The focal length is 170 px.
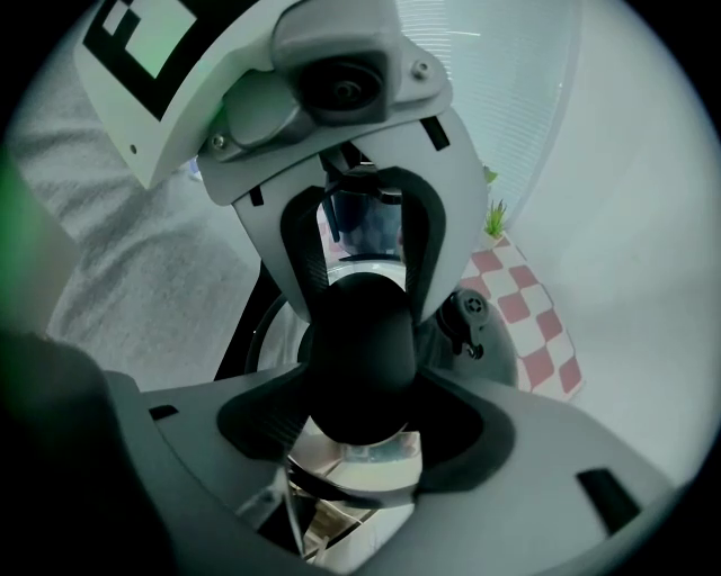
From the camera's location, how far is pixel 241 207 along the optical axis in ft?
0.213

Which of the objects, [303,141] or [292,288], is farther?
[292,288]

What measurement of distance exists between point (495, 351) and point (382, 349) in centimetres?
9.6

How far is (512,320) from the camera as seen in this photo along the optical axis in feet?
0.949

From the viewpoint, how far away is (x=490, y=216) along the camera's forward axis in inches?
13.63

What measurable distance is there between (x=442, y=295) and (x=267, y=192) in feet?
0.317

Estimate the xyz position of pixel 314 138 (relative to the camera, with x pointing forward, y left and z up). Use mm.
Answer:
(47, 16, 50)

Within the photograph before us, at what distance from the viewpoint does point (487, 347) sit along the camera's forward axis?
0.373ft

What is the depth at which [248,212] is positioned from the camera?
66 mm

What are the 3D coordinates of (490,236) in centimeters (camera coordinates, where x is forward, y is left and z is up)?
(35.7, -31.8, 12.2)

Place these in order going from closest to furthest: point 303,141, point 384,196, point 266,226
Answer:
point 303,141 → point 266,226 → point 384,196

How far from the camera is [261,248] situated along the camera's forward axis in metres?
0.078

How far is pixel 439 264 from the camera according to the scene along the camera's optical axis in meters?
0.074

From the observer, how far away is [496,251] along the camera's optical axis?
38.8 cm

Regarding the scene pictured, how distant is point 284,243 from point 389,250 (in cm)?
26.4

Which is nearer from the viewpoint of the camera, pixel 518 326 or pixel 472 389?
pixel 472 389

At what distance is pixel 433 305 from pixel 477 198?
0.191 feet
